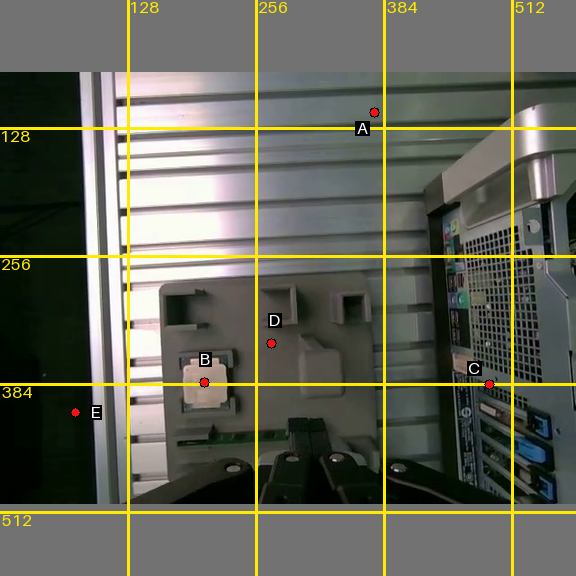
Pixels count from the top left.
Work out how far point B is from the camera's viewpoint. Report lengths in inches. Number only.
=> 13.9
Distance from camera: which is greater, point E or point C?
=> point E
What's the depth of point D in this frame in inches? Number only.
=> 14.6
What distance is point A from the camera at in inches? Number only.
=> 15.2
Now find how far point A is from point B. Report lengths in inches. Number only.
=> 13.3
